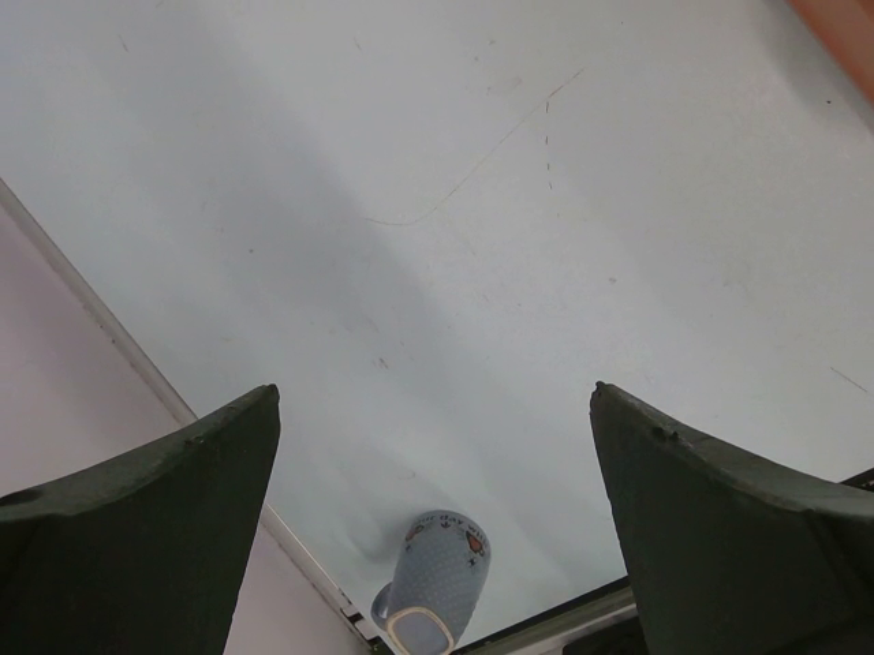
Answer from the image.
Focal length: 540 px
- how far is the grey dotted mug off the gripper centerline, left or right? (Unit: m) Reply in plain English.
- Close to 0.008 metres left.
